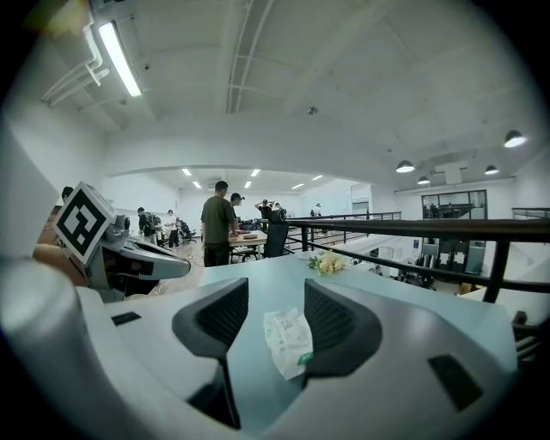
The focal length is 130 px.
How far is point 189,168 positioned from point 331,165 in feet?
11.25

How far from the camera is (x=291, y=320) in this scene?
11.27 inches

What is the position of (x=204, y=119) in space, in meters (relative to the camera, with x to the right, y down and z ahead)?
(-1.506, -2.066, 2.103)

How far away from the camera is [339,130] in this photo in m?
3.07

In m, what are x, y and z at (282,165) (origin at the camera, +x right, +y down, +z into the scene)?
(0.132, -1.187, 2.794)

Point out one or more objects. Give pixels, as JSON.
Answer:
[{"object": "pack", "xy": [288, 341]}]

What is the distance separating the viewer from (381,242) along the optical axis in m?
3.89

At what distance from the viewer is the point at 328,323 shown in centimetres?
6.4

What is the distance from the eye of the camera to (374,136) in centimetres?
295.8

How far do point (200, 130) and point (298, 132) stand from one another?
219.5 cm

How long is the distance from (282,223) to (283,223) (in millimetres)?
22

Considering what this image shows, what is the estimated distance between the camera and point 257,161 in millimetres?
2588

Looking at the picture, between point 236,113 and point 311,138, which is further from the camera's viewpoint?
point 311,138

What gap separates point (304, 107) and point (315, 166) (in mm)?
1437

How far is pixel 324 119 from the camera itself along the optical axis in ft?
8.91

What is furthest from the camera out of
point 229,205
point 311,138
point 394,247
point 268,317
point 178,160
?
point 394,247

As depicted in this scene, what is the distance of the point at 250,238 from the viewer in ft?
6.24

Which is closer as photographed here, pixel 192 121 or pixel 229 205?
pixel 229 205
